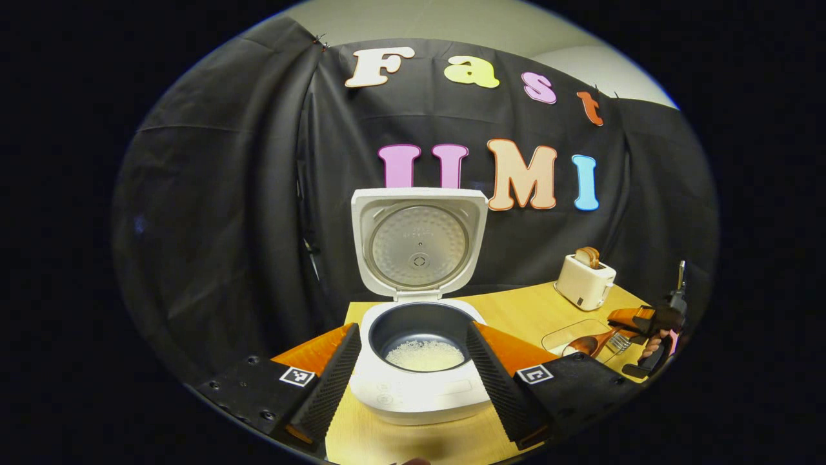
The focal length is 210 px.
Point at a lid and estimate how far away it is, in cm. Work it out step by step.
Position in the image: (417, 223)
Endpoints: (355, 244), (481, 242)
Size in the image = √((481 - 355)² + (244 - 242)²) = 126 px
Physical size ≈ 22.0 cm
Distance from the camera = focal length · physical size / size in the image = 210 · 22.0 / 126 = 36.7 cm
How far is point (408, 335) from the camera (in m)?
0.400
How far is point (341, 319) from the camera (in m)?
0.701
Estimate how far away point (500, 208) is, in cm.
67.8
